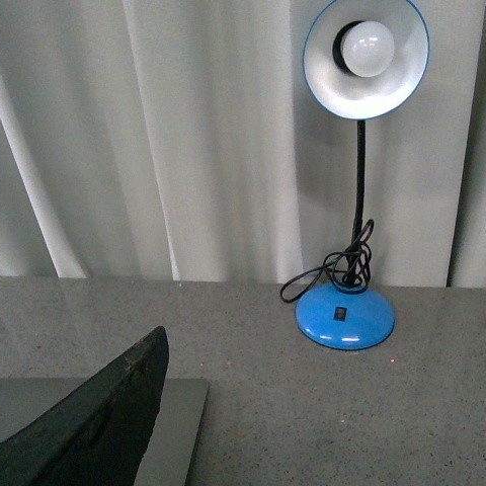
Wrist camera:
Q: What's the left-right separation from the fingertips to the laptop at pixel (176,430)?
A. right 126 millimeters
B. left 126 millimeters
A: B
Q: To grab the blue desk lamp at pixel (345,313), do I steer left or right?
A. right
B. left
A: A
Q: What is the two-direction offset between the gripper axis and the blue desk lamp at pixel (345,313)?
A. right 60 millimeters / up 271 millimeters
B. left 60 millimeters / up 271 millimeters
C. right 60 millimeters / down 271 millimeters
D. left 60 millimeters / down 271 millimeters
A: C
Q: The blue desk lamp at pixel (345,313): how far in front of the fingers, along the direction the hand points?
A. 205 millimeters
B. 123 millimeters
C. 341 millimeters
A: C
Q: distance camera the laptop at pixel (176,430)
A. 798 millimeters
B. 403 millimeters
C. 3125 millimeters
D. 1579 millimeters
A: B
